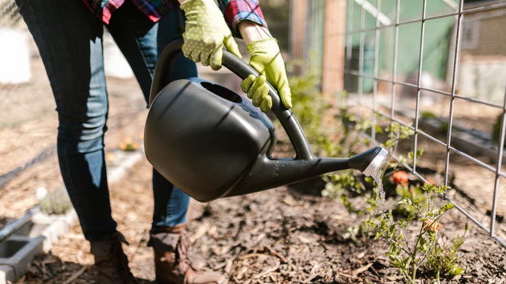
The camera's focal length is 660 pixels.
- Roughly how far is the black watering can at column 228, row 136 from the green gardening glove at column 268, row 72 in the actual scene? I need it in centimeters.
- 20.5cm
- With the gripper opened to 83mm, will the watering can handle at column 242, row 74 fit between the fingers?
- Yes
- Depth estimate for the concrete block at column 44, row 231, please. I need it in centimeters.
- 230.7cm
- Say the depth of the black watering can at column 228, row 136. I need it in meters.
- 1.532m
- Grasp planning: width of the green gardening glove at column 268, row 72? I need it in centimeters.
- 10.6cm
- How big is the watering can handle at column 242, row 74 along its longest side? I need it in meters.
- 0.439m
